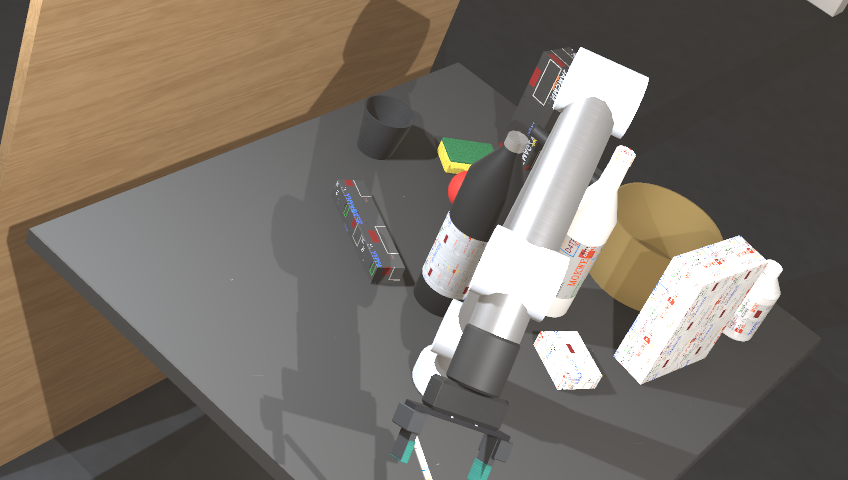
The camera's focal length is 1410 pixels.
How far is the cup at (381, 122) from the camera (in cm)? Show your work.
Real span ≈ 10.8 cm
Edge pixels: (362, 151), (397, 99)
Span in the image = √((397 − 362)² + (151 − 99)²) = 63 px
Depth = focal length × real span ÷ span in the image = 1410 × 10.8 ÷ 63 = 241.7 cm
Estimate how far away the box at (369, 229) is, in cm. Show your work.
Real span ≈ 5.5 cm
Edge pixels: (351, 239), (383, 223)
Span in the image = √((383 − 351)² + (239 − 223)²) = 36 px
Depth = focal length × real span ÷ span in the image = 1410 × 5.5 ÷ 36 = 215.4 cm
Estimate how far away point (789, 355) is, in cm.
232.8
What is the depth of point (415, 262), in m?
2.170
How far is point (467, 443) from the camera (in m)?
1.911
